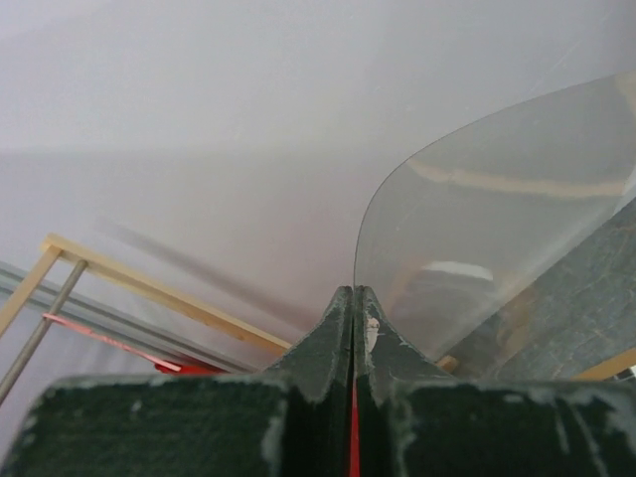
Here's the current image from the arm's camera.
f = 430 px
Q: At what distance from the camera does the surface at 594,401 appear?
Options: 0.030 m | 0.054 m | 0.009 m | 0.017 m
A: 0.030 m
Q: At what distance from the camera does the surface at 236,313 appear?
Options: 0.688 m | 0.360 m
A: 0.688 m
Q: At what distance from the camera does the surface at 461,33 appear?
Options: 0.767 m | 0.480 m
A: 0.480 m
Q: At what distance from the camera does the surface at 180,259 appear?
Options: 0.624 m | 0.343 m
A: 0.624 m
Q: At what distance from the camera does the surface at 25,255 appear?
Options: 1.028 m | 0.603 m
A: 0.603 m
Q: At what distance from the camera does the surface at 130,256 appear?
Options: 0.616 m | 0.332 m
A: 0.616 m
